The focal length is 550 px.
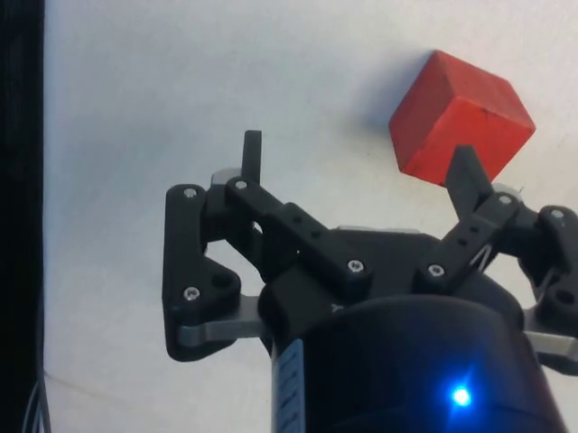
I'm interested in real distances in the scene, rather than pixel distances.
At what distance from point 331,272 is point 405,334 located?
0.030 metres

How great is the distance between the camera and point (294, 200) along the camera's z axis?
1.199 feet

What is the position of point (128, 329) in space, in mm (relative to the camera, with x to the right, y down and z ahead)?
(-135, 86, 459)

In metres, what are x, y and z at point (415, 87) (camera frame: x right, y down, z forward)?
(0.068, -0.076, 0.302)

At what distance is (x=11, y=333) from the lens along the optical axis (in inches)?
41.05

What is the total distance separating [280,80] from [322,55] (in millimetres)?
27

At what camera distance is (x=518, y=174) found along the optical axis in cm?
35.3

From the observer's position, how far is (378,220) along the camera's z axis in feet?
1.243

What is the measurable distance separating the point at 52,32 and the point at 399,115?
0.624 ft

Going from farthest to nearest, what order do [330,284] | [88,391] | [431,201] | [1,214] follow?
[1,214] → [88,391] → [431,201] → [330,284]

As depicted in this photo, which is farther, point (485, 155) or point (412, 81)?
point (412, 81)

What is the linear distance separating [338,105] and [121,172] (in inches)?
5.59

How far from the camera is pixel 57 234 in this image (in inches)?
15.13

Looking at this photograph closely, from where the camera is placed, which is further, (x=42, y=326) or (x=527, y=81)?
(x=42, y=326)

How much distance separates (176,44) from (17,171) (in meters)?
0.915

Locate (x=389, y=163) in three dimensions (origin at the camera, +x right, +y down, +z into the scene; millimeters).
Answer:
(62, -40, 346)

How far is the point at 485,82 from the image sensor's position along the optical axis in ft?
0.951

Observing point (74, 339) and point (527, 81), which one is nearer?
point (527, 81)

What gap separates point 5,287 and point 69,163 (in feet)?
2.854

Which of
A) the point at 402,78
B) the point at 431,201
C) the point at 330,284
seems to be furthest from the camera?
the point at 431,201

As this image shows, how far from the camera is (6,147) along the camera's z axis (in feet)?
3.453

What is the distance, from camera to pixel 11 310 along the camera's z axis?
1.069 meters

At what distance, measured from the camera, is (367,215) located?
0.376 m
